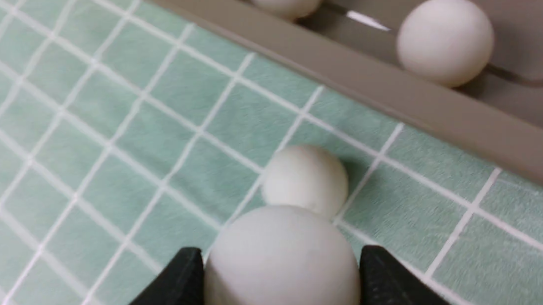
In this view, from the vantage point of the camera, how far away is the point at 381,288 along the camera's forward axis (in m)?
0.096

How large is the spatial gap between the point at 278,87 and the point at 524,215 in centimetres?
12.6

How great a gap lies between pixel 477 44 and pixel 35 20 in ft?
0.892

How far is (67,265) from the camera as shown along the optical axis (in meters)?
0.246

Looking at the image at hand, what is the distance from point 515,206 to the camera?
0.617 ft

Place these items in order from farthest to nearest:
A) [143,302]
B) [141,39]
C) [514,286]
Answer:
[141,39]
[514,286]
[143,302]

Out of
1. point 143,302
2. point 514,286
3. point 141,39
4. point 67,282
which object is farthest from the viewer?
point 141,39

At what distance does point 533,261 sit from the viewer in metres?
0.181

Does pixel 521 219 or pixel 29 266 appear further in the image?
pixel 29 266

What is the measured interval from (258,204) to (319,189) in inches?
1.91

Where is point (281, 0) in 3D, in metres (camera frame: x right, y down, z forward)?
(0.005, -0.070, 0.209)

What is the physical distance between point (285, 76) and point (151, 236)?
0.360ft

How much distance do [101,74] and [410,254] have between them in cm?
20.2

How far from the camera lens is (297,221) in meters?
0.105

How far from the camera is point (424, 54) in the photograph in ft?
0.576

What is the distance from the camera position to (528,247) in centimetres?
18.3

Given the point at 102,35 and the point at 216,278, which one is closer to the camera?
the point at 216,278

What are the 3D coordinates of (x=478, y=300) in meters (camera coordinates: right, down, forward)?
(0.084, 0.060, 0.184)

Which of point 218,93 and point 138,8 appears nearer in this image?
point 218,93

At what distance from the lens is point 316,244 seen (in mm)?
100

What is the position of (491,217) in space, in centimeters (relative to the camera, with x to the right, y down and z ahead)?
(9.2, 2.7, 19.0)

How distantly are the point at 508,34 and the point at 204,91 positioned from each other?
0.489ft

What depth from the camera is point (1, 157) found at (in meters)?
0.280
